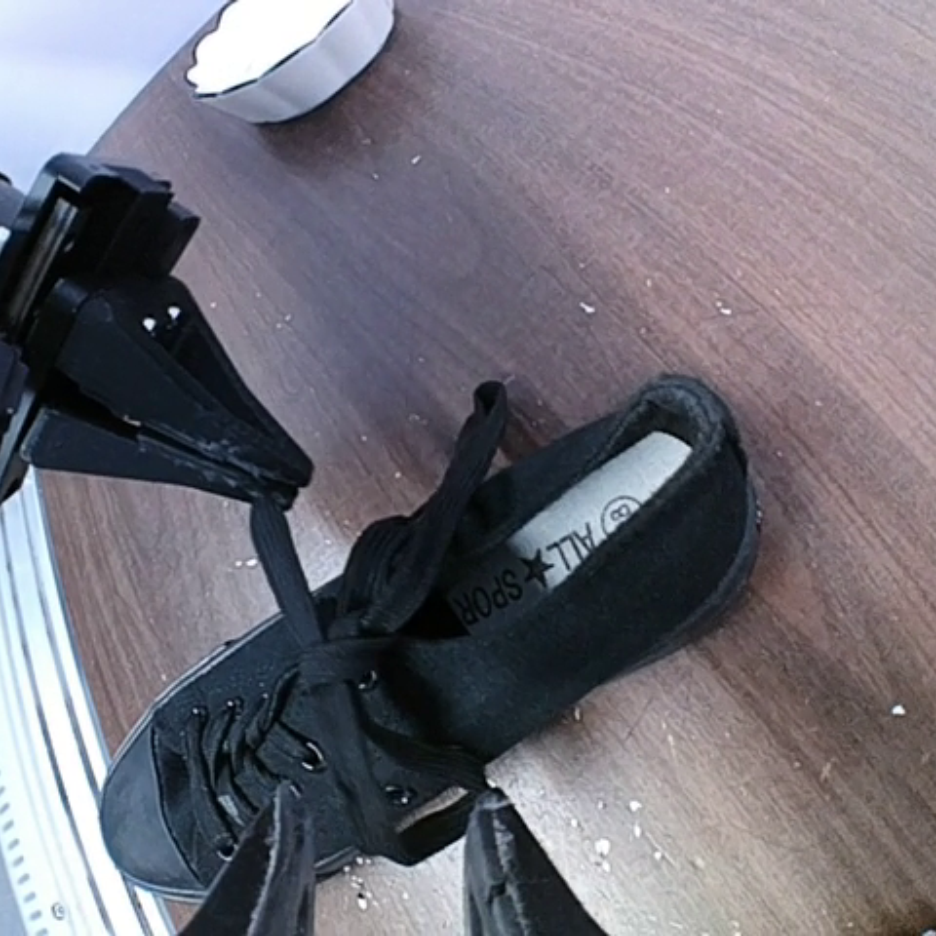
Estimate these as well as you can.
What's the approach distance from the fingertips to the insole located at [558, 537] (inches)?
2.5 inches

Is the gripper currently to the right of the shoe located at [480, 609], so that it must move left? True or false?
false

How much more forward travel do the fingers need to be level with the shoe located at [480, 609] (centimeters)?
6.1 centimeters

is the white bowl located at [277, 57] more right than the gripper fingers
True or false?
false

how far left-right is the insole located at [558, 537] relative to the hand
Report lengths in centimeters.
right: 3.9 centimeters

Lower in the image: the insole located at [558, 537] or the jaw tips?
the jaw tips

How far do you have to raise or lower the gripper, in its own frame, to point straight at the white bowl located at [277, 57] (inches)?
up: 6.4 inches

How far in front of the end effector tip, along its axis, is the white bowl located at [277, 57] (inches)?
11.8 inches

